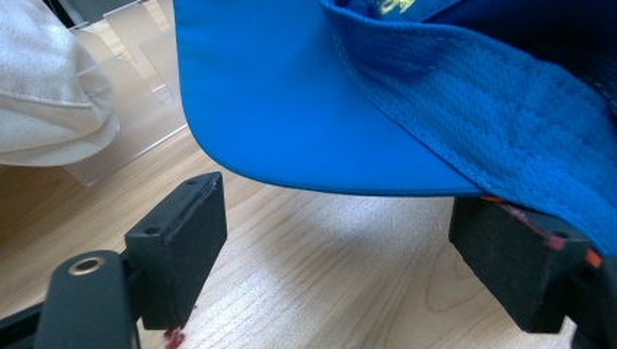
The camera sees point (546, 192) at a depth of 73mm.
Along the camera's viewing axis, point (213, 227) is 87mm out.
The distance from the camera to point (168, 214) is 71mm.
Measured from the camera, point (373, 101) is 98mm away.
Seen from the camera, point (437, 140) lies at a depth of 84mm.
